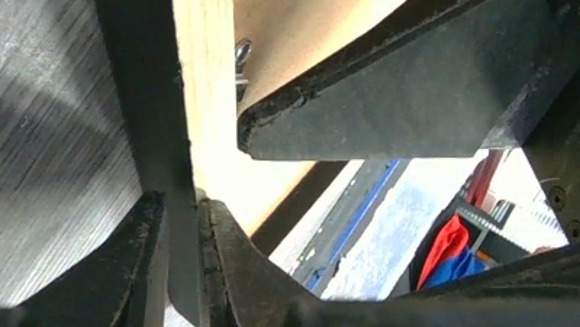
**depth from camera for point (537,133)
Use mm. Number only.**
174

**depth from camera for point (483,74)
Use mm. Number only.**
151

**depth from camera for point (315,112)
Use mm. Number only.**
149

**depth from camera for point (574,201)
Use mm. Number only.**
161

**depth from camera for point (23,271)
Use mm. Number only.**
134

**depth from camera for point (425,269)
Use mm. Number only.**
1056

